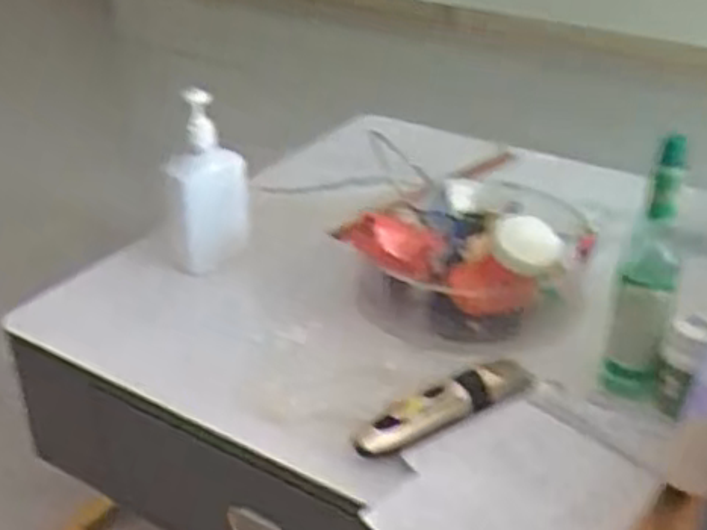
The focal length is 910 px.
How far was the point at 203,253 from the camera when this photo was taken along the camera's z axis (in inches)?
41.58

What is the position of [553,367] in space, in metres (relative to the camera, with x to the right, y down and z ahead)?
(0.191, 0.097, 0.872)

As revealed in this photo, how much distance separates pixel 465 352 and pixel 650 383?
17.8cm

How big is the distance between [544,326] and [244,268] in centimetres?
35.2

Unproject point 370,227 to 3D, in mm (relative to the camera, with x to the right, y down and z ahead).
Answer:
(16, -37, 900)

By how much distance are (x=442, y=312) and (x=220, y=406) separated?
23.0cm

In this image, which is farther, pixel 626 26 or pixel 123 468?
pixel 626 26

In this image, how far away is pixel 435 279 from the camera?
892 mm

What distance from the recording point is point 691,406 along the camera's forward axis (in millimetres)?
639

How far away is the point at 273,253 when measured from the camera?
1.063 meters

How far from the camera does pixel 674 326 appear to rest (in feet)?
2.555

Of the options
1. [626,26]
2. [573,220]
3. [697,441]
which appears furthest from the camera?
[626,26]

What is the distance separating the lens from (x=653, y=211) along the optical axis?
749 millimetres

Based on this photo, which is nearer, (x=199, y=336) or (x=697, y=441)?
(x=697, y=441)

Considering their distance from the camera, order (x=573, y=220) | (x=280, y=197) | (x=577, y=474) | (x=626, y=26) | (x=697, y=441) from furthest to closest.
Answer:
(x=626, y=26), (x=280, y=197), (x=573, y=220), (x=577, y=474), (x=697, y=441)

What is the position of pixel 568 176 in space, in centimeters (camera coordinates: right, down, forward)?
(29.1, -12.0, 124.0)

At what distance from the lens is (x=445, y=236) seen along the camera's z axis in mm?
939

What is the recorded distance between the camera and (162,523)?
0.920 m

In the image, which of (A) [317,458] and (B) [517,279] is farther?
(B) [517,279]

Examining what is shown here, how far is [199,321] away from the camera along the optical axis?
934 millimetres

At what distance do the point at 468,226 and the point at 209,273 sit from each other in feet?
0.989

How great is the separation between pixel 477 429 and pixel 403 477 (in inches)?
3.67

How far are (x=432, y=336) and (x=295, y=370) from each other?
0.145 metres
